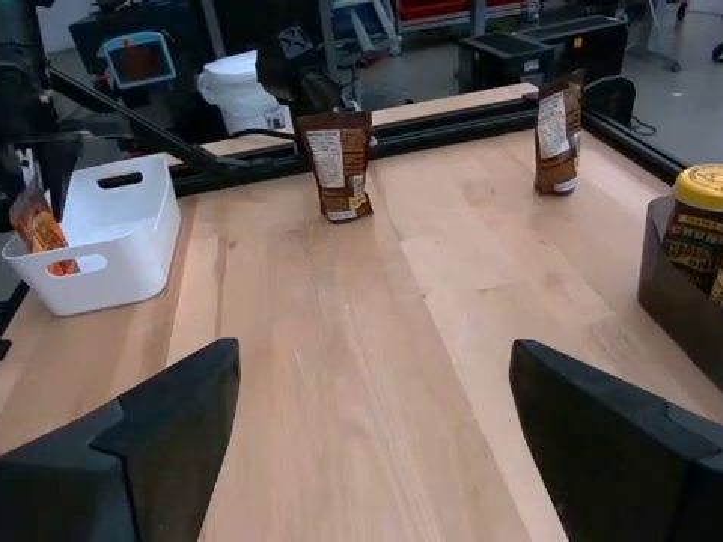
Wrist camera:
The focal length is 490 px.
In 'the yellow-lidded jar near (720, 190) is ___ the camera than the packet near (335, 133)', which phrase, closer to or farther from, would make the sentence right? closer to
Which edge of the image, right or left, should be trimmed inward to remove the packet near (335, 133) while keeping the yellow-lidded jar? left
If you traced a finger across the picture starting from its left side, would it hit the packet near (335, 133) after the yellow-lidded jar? no
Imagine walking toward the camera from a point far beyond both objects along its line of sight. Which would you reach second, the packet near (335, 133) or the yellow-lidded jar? the yellow-lidded jar
